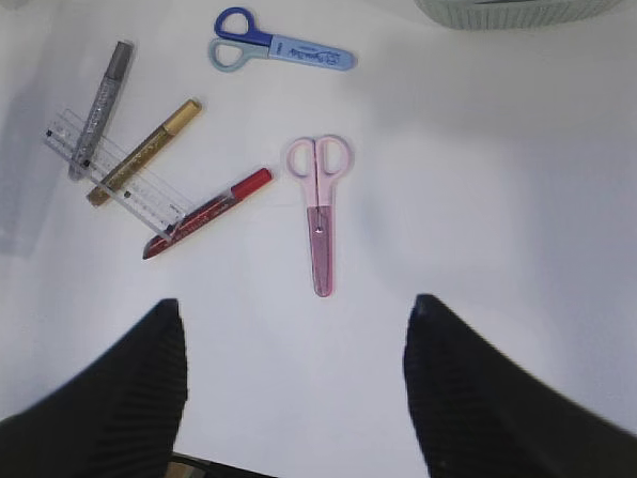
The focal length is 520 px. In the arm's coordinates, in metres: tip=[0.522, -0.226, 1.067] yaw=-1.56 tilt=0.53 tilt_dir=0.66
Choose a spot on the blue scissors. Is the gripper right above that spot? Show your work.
Blue scissors: pixel (255, 44)
Going straight down, the gripper lands at: (411, 229)
Gap right in the image: about -0.125 m
Gap up in the image: about 0.148 m
Image right, in the arm's axes = (cos(yaw), sin(yaw)) = (cos(-1.56), sin(-1.56)) = (0.011, -1.000)
Image up, in the arm's axes = (-sin(yaw), cos(yaw)) = (1.000, 0.011)
Move = gap right * image right + gap up * image up = -0.125 * (0.011, -1.000) + 0.148 * (1.000, 0.011) = (0.147, 0.127) m
Goal = tip + move = (0.522, -0.226) + (0.147, 0.127) = (0.669, -0.099) m
Distance to move = sqrt(0.147^2 + 0.127^2) = 0.194 m
Lined up (within 0.02 m)? 0.194 >= 0.02, so no
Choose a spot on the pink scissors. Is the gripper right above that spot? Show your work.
Pink scissors: pixel (317, 179)
Going straight down, the gripper lands at: (411, 229)
Gap right in the image: about -0.072 m
Gap up in the image: about 0.039 m
Image right, in the arm's axes = (cos(yaw), sin(yaw)) = (cos(-1.56), sin(-1.56)) = (0.011, -1.000)
Image up, in the arm's axes = (-sin(yaw), cos(yaw)) = (1.000, 0.011)
Move = gap right * image right + gap up * image up = -0.072 * (0.011, -1.000) + 0.039 * (1.000, 0.011) = (0.038, 0.072) m
Goal = tip + move = (0.522, -0.226) + (0.038, 0.072) = (0.560, -0.154) m
Distance to move = sqrt(0.038^2 + 0.072^2) = 0.081 m
Lined up (within 0.02 m)? 0.081 >= 0.02, so no
